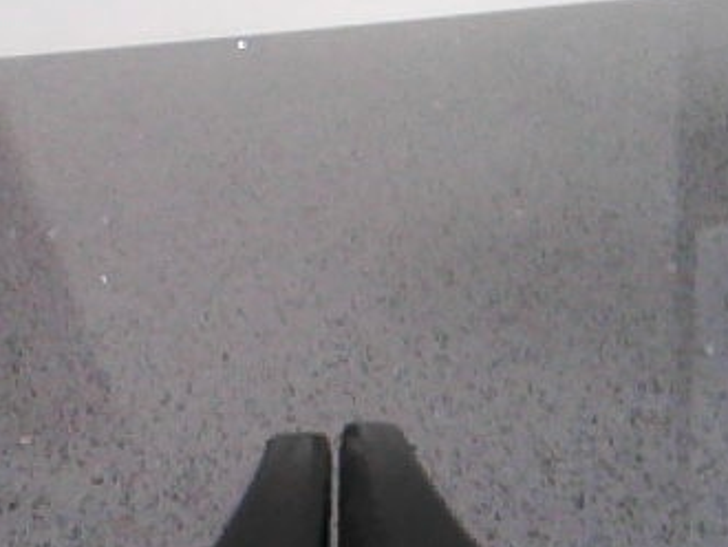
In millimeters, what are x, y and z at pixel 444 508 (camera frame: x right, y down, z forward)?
(7, 21, 99)

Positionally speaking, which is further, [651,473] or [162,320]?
[162,320]

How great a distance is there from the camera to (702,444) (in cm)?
28.0

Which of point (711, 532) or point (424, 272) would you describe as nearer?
point (711, 532)

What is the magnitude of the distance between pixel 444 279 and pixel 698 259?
8.3 cm

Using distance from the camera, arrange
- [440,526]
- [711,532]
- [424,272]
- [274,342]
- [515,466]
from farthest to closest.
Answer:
[424,272] → [274,342] → [515,466] → [711,532] → [440,526]

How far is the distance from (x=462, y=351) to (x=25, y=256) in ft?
0.59

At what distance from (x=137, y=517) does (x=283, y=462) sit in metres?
0.18

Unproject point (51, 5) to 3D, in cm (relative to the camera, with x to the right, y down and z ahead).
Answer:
(-18.8, -16.2, 64.4)

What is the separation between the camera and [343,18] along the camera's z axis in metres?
0.64

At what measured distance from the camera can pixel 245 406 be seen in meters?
0.31

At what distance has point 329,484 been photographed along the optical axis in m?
0.10

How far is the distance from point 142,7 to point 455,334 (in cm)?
39.1

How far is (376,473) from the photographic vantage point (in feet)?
0.34

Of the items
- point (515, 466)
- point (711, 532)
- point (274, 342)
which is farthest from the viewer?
point (274, 342)

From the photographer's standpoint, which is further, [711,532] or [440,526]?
[711,532]

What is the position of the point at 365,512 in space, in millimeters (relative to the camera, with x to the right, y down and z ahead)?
(0, 21, 98)

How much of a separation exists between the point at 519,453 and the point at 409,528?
194 mm

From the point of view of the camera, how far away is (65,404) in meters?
0.32

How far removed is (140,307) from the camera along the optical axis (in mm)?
364

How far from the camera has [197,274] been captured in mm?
380

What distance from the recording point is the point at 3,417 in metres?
0.32

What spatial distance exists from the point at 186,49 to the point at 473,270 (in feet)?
1.10
